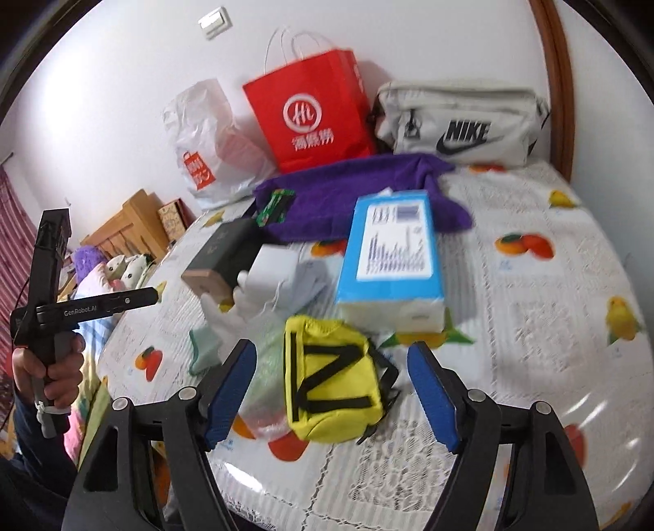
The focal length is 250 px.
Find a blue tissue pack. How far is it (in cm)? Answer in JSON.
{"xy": [389, 288], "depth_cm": 19.7}
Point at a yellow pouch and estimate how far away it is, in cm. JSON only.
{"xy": [337, 399], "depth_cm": 18.0}
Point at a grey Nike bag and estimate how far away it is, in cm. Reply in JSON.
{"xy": [464, 122], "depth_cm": 35.0}
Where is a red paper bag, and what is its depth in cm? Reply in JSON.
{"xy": [312, 109], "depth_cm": 42.8}
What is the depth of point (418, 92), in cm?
35.6
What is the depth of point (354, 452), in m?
0.16
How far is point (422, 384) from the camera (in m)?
0.09
